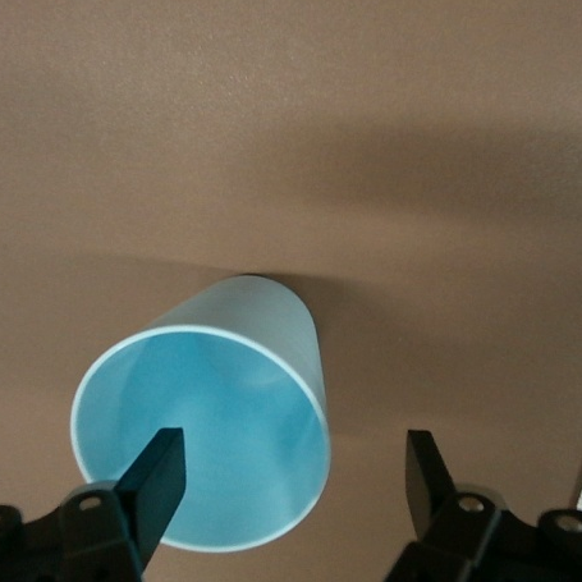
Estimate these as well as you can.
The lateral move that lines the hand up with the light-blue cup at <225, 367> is 35 mm left.
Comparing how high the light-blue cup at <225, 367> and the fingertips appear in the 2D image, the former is higher.
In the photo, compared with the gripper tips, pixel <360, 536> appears lower.
